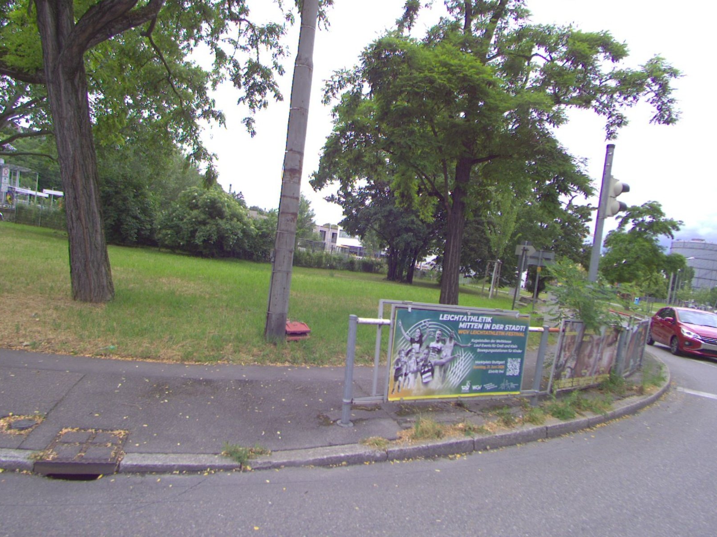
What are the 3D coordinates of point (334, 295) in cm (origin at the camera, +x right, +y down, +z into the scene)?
(-78, 80, 1363)

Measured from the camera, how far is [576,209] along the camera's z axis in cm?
4178

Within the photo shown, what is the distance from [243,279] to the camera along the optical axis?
46.4 feet

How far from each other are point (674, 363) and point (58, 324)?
14040 millimetres

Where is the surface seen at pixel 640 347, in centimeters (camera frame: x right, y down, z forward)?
(510, 139, 826)

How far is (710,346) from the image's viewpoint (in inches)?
532

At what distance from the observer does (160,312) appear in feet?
23.3

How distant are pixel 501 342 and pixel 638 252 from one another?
56055mm

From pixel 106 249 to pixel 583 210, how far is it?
42390 millimetres

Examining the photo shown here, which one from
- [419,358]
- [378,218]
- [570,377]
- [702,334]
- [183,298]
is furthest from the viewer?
[378,218]

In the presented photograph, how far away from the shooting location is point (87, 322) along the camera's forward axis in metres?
5.85

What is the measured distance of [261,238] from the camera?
27945 mm

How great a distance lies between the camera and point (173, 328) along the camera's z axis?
20.7 feet

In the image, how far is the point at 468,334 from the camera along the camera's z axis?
184 inches

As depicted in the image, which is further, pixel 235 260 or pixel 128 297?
pixel 235 260

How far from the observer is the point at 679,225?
53.4 metres

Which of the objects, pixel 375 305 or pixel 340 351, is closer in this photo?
pixel 340 351

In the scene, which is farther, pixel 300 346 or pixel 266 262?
pixel 266 262

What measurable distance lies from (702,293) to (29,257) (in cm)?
9536

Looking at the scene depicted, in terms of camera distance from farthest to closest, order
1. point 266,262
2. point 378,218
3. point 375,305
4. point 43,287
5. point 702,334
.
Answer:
point 266,262 → point 378,218 → point 702,334 → point 375,305 → point 43,287

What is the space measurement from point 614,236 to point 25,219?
60404 mm

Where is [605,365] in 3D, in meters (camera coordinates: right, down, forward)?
(3.57, 1.36, 6.57)

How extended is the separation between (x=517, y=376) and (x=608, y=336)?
2244 mm
